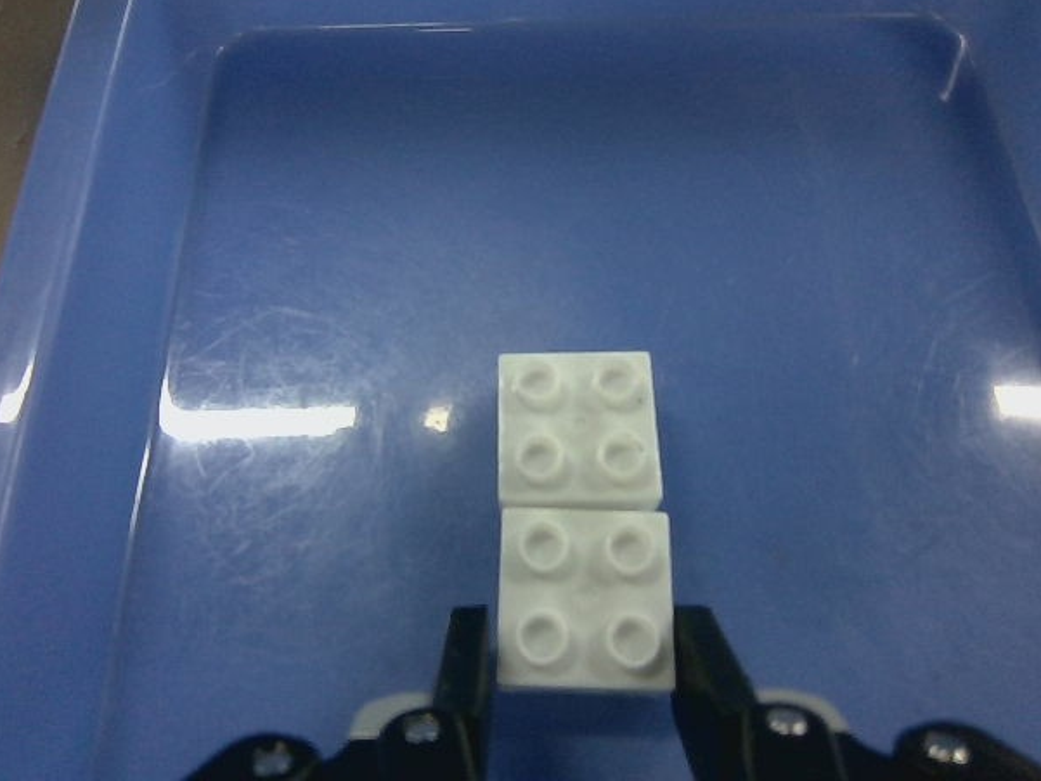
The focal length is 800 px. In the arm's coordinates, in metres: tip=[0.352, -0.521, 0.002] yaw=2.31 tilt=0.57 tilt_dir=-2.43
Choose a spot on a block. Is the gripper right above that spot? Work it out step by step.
Block: pixel (582, 591)
Spot straight below the gripper: (580, 660)
Offset right in the image ~ 0.000 m
Offset up in the image ~ 0.009 m
Image right, in the arm's axes = (cos(yaw), sin(yaw)) = (cos(2.31), sin(2.31)) = (-0.674, 0.739)
Image up, in the arm's axes = (-sin(yaw), cos(yaw)) = (-0.739, -0.674)
Move = offset right * image right + offset up * image up = 0.000 * (-0.674, 0.739) + 0.009 * (-0.739, -0.674) = (-0.007, -0.006) m
Target = tip + move = (0.352, -0.521) + (-0.007, -0.006) = (0.345, -0.527) m
Distance to move = sqrt((-0.007)**2 + (-0.006)**2) = 0.009 m
Lined up (within 0.02 m)? 0.009 < 0.02, so yes
